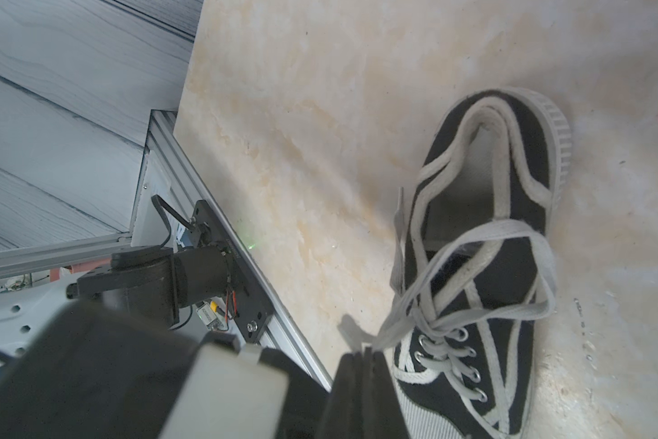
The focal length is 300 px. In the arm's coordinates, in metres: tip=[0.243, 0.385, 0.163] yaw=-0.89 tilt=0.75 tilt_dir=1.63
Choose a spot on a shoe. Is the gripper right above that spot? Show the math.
Shoe: at (475, 261)
Where the gripper would land: (449, 288)
Offset right in the picture ≈ 0.013 m
Offset up in the picture ≈ 0.016 m
Picture right, in the arm's axes = (cos(yaw), sin(yaw)) = (cos(-0.89), sin(-0.89)) = (0.629, -0.777)
Picture up, in the arm's axes = (-sin(yaw), cos(yaw)) = (0.777, 0.629)
Move = offset right × picture right + offset up × picture up = 0.013 × (0.629, -0.777) + 0.016 × (0.777, 0.629) = (0.021, 0.000) m
Goal = tip + move = (0.243, 0.385) + (0.021, 0.000) = (0.264, 0.385) m
Length of the move = √(0.021² + 0.000²) = 0.021 m
Lined up (within 0.02 m)? 0.021 ≥ 0.02, so no
